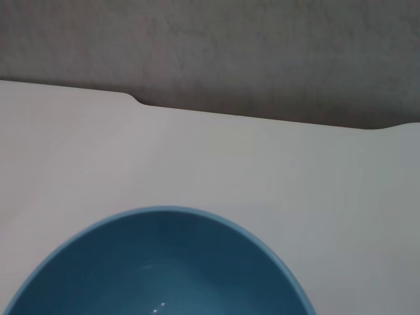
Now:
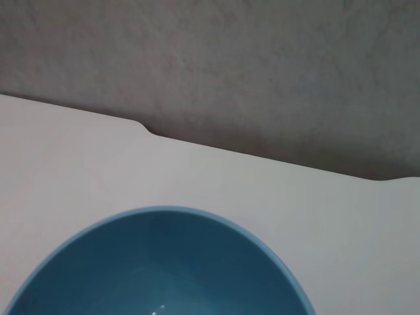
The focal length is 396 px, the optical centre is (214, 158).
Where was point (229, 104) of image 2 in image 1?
[218, 65]
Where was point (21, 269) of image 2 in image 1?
[19, 245]
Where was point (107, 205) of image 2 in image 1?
[101, 177]
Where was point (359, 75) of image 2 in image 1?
[349, 19]
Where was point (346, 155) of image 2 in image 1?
[342, 107]
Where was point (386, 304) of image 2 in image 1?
[390, 248]
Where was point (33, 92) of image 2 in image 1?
[20, 74]
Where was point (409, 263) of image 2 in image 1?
[412, 206]
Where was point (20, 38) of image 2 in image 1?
[0, 18]
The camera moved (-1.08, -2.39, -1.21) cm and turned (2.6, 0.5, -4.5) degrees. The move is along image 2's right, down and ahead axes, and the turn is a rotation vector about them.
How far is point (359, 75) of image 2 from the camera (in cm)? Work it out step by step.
Same point in image 1: (349, 19)
Lens distortion: small
With the camera's turn undone = (349, 19) rotated by (-2.6, -0.5, 4.5) degrees = (353, 50)
Disparity in y = 50 - 75 = -25 px
Pixels from centre = 50 - 158 = -108 px
Depth = (focal length * move down - pixels from centre * move ahead) / disparity = (396 * (-2.39) - (-108) * (-1.21)) / (-25) = (-946.44 - 130.68) / (-25) = -1077.12 / (-25) = 43.1 cm
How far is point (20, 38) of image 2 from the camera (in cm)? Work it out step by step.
Same point in image 1: (0, 18)
Lens distortion: small
With the camera's turn undone = (0, 18) rotated by (-2.6, -0.5, 4.5) degrees = (10, 21)
Disparity in y = 21 - 38 = -17 px
Pixels from centre = 21 - 158 = -137 px
Depth = (focal length * move down - pixels from centre * move ahead) / disparity = (396 * (-2.39) - (-137) * (-1.21)) / (-17) = (-946.44 - 165.77) / (-17) = -1112.21 / (-17) = 65.4 cm
